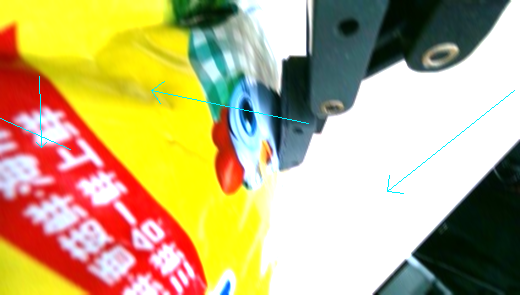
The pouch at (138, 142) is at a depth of 4.7 centimetres.
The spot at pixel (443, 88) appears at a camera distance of 27.4 centimetres.
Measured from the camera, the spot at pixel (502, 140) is 38.9 centimetres away.
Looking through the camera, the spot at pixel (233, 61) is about 7.3 centimetres away.
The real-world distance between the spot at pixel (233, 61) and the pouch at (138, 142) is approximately 3.7 centimetres.
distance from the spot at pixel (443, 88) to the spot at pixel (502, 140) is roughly 20.8 centimetres
